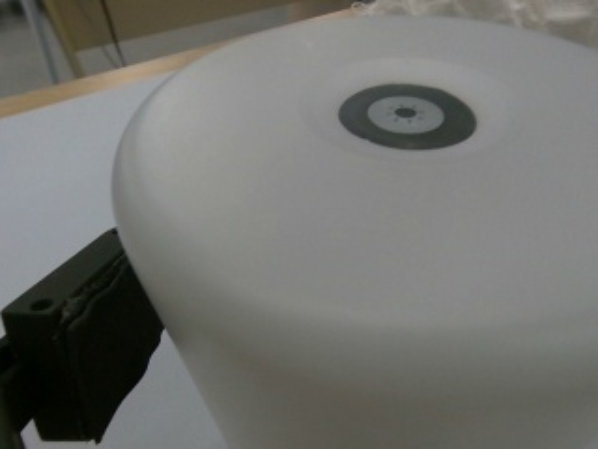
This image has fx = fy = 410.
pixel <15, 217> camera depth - 23.7 cm.
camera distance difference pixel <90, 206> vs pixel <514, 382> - 19.5 cm.
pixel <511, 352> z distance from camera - 4.4 cm.
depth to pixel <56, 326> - 6.7 cm.
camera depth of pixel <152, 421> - 15.0 cm.
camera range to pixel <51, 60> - 145.2 cm.
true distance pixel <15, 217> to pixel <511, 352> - 26.7 cm.
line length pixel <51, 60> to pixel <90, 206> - 152.3 cm.
